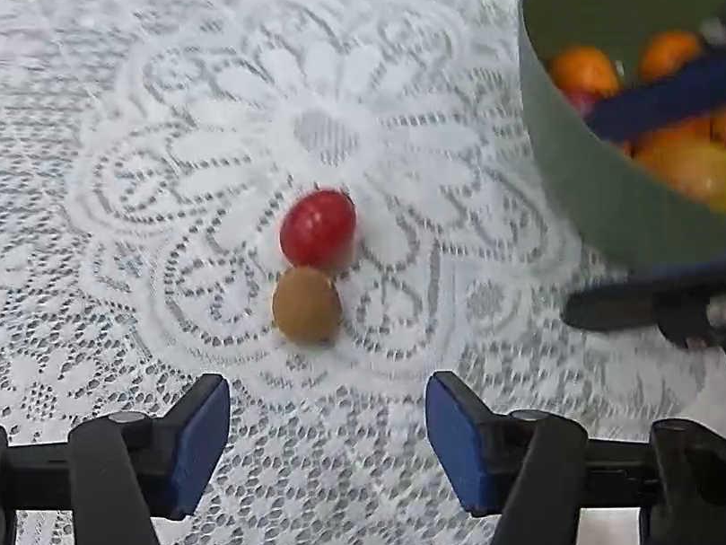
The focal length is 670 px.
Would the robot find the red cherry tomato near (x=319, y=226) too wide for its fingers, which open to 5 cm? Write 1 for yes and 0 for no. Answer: 0
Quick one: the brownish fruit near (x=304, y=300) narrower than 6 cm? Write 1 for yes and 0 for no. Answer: 1
